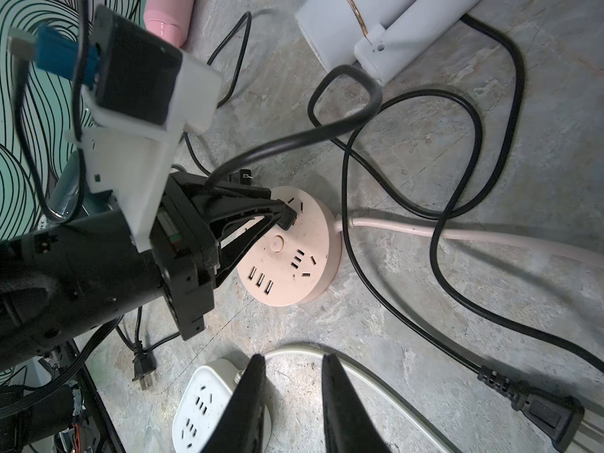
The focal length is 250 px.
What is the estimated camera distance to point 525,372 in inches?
6.91

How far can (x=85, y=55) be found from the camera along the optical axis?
8.6 centimetres

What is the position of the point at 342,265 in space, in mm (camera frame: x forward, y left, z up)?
(241, -37, -34)

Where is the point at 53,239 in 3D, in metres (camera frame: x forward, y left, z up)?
(0.119, 0.123, -0.006)

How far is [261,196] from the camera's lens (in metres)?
0.203

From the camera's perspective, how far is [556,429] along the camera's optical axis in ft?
0.511

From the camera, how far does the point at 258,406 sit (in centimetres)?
7.8

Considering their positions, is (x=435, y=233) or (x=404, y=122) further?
(x=404, y=122)

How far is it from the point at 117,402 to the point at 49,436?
11.9cm

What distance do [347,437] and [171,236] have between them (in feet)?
0.363

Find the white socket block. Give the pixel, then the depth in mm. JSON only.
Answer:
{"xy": [205, 401], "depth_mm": 254}

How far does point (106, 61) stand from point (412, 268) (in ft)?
0.729

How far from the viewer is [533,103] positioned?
0.194m

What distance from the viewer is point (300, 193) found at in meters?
0.240

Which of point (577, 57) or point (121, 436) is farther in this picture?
point (121, 436)

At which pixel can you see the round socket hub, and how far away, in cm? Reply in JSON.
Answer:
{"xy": [291, 251], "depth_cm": 23.5}

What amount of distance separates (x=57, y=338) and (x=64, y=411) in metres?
0.429

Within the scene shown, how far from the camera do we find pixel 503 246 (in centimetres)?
19.0

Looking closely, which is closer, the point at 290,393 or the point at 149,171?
the point at 149,171
